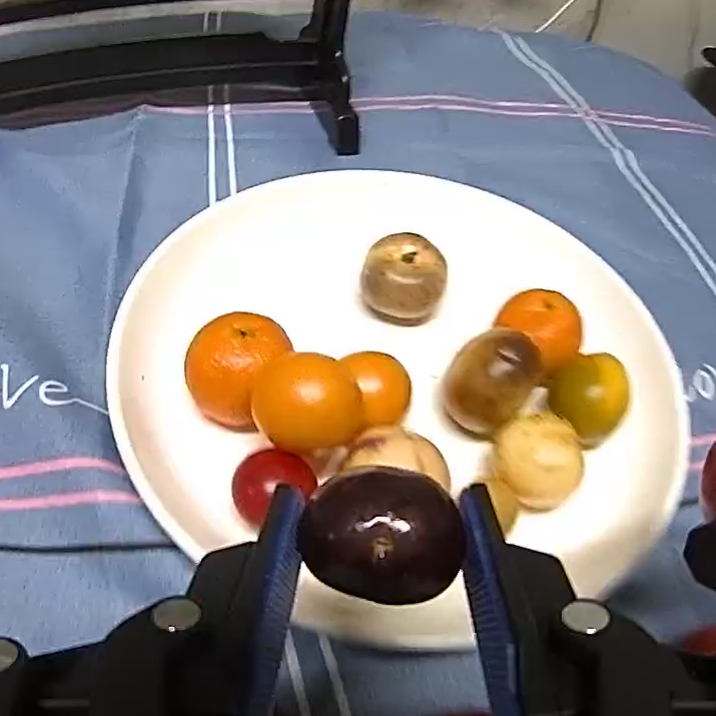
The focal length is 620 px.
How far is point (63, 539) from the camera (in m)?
0.206
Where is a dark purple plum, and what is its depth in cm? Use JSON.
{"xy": [381, 537], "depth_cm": 10.2}
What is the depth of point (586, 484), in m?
0.255
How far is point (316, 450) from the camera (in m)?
0.211
